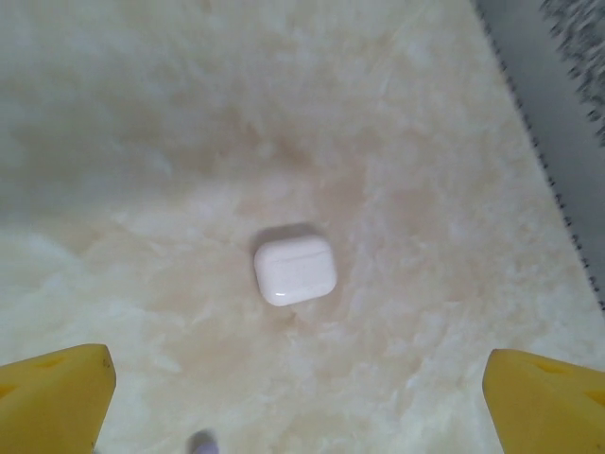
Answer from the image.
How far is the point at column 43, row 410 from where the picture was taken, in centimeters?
6.9 centimeters
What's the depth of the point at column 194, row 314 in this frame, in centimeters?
23.9 centimeters
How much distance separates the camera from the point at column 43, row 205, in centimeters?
21.8 centimeters
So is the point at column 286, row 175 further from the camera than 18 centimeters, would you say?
Yes
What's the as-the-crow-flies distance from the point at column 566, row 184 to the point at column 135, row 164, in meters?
0.535 meters
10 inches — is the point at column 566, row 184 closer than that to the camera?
No
